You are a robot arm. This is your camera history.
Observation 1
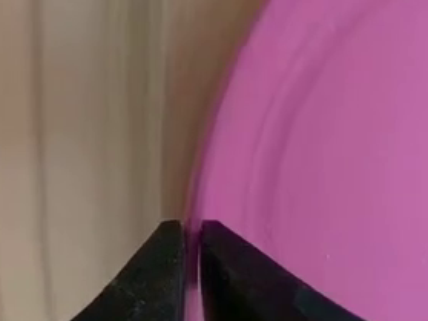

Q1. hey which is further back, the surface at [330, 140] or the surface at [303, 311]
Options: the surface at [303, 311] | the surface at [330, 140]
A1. the surface at [330, 140]

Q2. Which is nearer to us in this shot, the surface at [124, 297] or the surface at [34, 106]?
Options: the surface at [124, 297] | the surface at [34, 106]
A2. the surface at [124, 297]

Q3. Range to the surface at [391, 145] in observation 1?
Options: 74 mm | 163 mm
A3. 163 mm

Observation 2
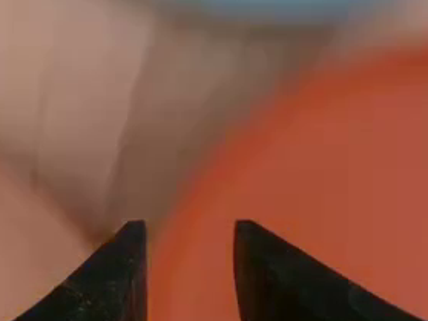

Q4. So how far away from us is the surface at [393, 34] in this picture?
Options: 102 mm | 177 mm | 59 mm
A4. 177 mm

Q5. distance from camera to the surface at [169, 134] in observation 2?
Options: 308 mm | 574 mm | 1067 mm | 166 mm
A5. 166 mm

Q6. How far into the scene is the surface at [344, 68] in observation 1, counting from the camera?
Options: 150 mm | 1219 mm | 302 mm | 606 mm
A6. 150 mm

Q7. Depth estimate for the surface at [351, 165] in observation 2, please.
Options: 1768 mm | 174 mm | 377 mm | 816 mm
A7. 174 mm

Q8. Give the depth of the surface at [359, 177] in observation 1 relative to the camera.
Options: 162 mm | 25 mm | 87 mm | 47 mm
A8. 162 mm

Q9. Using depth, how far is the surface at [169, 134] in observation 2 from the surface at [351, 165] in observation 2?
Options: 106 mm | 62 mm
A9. 62 mm

